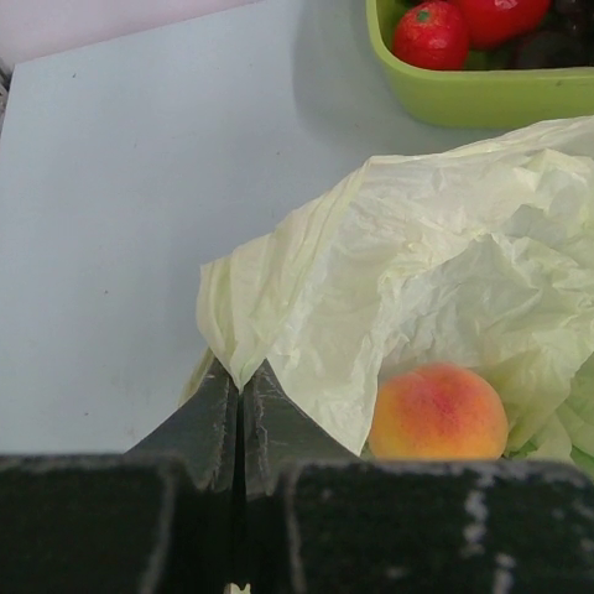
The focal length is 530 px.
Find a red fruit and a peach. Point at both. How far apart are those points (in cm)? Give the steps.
Red fruit: at (430, 42), depth ≈ 43.5 cm
Peach: at (441, 421), depth ≈ 29.0 cm
Gap across the image ≈ 28.1 cm
Depth gap = 43.5 - 29.0 = 14.5 cm
Distance = sqrt(gap across the image^2 + depth gap^2) = sqrt(28.1^2 + 14.5^2) = 31.6 cm
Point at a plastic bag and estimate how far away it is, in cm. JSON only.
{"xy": [546, 256], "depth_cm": 30.4}
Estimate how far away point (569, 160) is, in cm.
24.9
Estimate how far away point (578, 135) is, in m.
0.250
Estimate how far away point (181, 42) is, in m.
0.590
